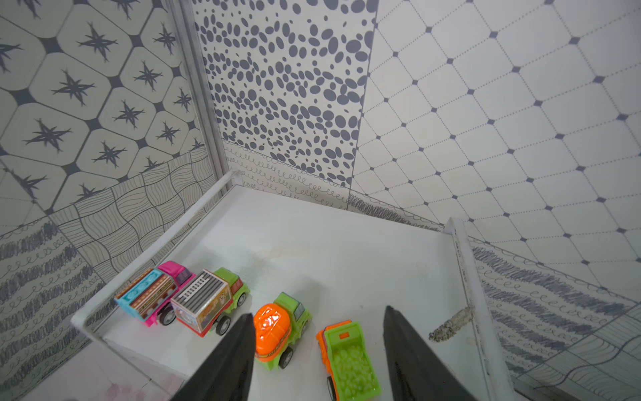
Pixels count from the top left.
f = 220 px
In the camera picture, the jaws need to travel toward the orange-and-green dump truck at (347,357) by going down.
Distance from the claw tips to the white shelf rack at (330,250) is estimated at 147 mm.
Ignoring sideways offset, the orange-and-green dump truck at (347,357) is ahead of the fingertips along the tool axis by 24 mm.
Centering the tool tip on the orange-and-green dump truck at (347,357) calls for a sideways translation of 18 mm to the right.
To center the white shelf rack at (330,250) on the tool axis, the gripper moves 12 mm to the right and 68 mm down.
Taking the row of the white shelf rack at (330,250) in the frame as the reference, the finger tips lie below it.
